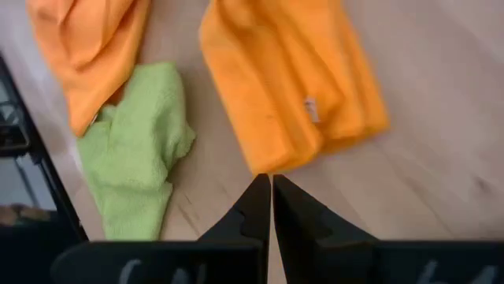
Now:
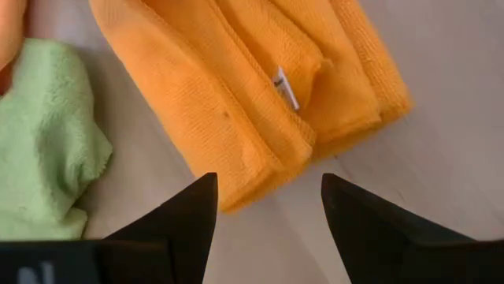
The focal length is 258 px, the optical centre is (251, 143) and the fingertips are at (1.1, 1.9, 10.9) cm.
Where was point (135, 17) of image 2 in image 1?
[228, 44]
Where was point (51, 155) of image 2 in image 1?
[159, 136]
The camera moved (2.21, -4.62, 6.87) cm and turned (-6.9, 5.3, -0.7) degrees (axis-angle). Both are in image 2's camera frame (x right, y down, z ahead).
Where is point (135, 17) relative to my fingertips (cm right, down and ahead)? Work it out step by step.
Match in image 1: (228, 44)
Lens distortion: small
Corrected for the turn = (228, 44) rotated by (6.9, -5.3, 0.7) degrees = (203, 4)
Disparity in x = 203 − 135 = 68 px
Pixels from centre = 203 − 251 = -48 px
Depth = (focal length × move right − pixels from centre × move ahead) / disparity = (258 × 2.21 − (-48) × 6.87) / 68 = (570.18 − (-329.76)) / 68 = 899.94 / 68 = 13.2 cm
Right of the camera = (x − centre x) × depth / focal length = (135 − 251) × 13.2 / 258 = -5.9 cm
Down from the camera = (y − centre y) × depth / focal length = (17 − 143) × 13.2 / 258 = -6.4 cm
Offset = (right, down, depth) − fingertips = (-5.9, -6.4, 13.2) − (1.1, 1.9, 10.9) = (-7.0, -8.3, 2.3) cm
Is that point where the fingertips would close? no
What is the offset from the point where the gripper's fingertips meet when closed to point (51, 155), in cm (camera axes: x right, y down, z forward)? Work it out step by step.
Match in image 1: (159, 136)
Lens distortion: small
Corrected for the turn = (159, 136) rotated by (6.9, -5.3, 0.7) degrees = (130, 102)
Disparity in x = 130 − 51 = 79 px
Pixels from centre = 130 − 251 = -121 px
Depth = (focal length × move right − pixels from centre × move ahead) / disparity = (258 × 2.21 − (-121) × 6.87) / 79 = (570.18 − (-831.27)) / 79 = 1401.45 / 79 = 17.7 cm
Right of the camera ≈ -13.9 cm
Down from the camera ≈ 0.8 cm
Offset = (right, down, depth) − fingertips = (-13.9, 0.8, 17.7) − (1.1, 1.9, 10.9) = (-15.0, -1.1, 6.8) cm
Is that point where the fingertips would close? no
